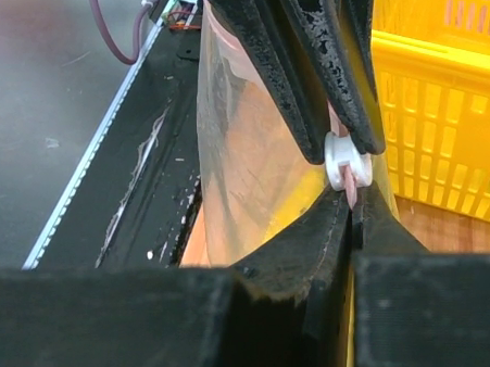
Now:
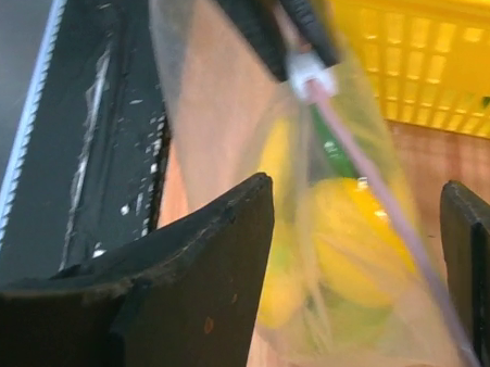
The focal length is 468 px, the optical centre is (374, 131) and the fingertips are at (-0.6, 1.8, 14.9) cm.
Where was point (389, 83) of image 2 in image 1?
[406, 155]
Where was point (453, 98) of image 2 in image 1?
[464, 175]
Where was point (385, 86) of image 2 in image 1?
[402, 158]
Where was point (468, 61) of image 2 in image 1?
[476, 134]
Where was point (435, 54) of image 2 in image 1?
[446, 126]
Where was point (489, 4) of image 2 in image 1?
[488, 73]
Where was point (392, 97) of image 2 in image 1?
[409, 171]
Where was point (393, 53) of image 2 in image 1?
[409, 123]
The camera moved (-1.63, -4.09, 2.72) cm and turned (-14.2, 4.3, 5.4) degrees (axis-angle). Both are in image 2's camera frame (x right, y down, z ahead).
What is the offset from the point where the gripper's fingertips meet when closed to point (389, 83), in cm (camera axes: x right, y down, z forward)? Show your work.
In image 1: (406, 155)
Lens distortion: small
With the camera's turn undone = (406, 155) rotated by (14.2, -4.3, -5.4) degrees = (368, 36)
Parallax in y = 36 - 83 = -47 px
Pixels from centre = 36 - 131 = -95 px
Depth = (focal length * move down - pixels from centre * move ahead) / parallax = (468 * (-4.09) - (-95) * 2.72) / (-47) = (-1914.12 - (-258.4)) / (-47) = -1655.72 / (-47) = 35.2 cm
Right of the camera = (x - centre x) * depth / focal length = (389 - 374) * 35.2 / 468 = 1.1 cm
Down from the camera = (y - centre y) * depth / focal length = (83 - 131) * 35.2 / 468 = -3.6 cm
Offset = (right, down, depth) - fingertips = (1.1, -3.6, 35.2) - (-0.6, 1.8, 14.9) = (1.7, -5.4, 20.3) cm
Between the fingers? no
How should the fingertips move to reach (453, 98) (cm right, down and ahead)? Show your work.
In image 1: (464, 175)
Lens distortion: small
With the camera's turn undone = (464, 175) rotated by (14.2, -4.3, -5.4) degrees = (427, 52)
Parallax in y = 52 - 98 = -46 px
Pixels from centre = 52 - 131 = -79 px
Depth = (focal length * move down - pixels from centre * move ahead) / parallax = (468 * (-4.09) - (-79) * 2.72) / (-46) = (-1914.12 - (-214.88)) / (-46) = -1699.24 / (-46) = 36.9 cm
Right of the camera = (x - centre x) * depth / focal length = (453 - 374) * 36.9 / 468 = 6.2 cm
Down from the camera = (y - centre y) * depth / focal length = (98 - 131) * 36.9 / 468 = -2.6 cm
Offset = (right, down, depth) - fingertips = (6.2, -2.6, 36.9) - (-0.6, 1.8, 14.9) = (6.8, -4.4, 22.0) cm
Between the fingers? no
